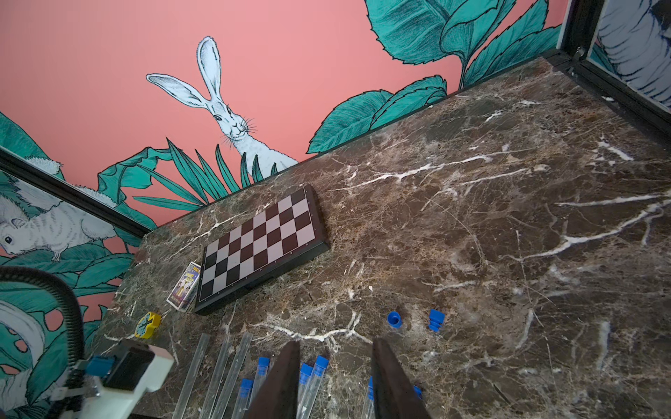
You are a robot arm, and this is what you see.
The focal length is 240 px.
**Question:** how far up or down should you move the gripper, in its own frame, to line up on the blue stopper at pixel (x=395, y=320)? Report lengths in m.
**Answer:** Down 0.152 meters.

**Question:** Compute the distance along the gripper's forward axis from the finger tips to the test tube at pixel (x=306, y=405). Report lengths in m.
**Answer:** Around 0.100 meters.

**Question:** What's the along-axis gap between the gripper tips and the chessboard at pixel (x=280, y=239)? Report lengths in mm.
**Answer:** Around 302 millimeters.

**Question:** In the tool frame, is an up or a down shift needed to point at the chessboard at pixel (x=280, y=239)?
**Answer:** Down.

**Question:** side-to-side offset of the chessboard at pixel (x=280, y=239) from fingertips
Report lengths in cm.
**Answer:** Left 9.7 centimeters.

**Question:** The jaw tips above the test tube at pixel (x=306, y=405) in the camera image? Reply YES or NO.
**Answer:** YES.

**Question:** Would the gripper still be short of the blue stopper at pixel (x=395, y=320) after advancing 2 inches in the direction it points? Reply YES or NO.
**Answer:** YES.

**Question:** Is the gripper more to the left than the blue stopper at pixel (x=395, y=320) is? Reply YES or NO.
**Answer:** YES.

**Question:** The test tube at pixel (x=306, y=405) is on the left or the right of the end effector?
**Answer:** Left.

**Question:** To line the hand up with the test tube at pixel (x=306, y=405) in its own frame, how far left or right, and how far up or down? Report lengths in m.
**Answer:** Left 0.033 meters; down 0.240 meters.

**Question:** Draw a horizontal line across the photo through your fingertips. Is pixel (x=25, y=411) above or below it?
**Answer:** Below.

